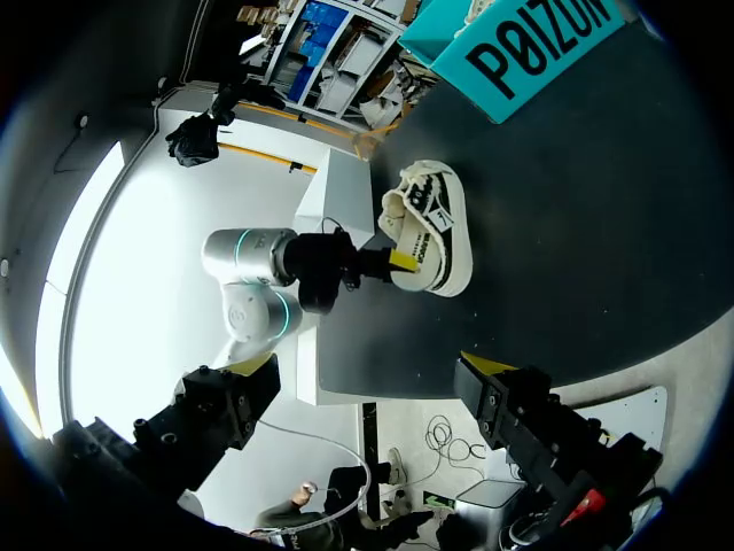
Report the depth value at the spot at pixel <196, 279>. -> Roughly 135 centimeters
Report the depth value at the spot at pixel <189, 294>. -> Roughly 130 centimeters
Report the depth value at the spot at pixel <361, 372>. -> Roughly 53 centimeters
